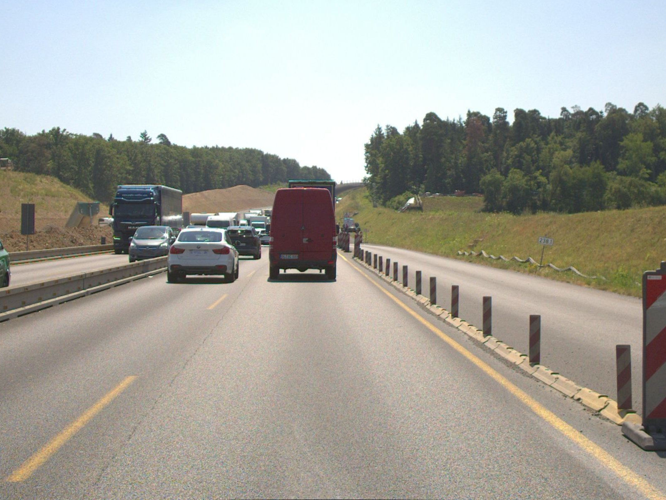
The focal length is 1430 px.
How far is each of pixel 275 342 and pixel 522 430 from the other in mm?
8333

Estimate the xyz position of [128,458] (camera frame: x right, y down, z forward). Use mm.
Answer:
(-1350, 1369, 9410)

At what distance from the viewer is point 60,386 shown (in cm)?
1367

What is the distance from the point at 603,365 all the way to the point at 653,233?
1557 inches

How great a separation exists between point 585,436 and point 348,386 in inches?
138

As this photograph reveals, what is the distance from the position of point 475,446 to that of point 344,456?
1.11 metres

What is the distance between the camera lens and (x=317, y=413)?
11683 mm

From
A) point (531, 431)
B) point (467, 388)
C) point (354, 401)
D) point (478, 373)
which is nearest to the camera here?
point (531, 431)

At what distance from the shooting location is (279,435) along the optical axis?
34.3 feet

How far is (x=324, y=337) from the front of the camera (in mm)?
19725

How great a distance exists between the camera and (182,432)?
34.7 ft

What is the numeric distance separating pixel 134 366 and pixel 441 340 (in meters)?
5.28

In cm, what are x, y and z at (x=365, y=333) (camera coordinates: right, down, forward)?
(46, 119, 2044)

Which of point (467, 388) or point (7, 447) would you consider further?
point (467, 388)

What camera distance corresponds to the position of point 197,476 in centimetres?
877

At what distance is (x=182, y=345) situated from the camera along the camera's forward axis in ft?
59.7

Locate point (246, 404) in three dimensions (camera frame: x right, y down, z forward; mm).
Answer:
(-747, 1321, 12287)

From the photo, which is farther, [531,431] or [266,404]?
[266,404]

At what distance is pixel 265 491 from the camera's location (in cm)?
828

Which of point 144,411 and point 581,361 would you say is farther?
point 581,361

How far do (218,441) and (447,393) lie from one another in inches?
140

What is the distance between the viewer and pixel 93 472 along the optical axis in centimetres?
886

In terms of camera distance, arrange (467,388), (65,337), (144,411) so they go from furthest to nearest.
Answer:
(65,337) → (467,388) → (144,411)
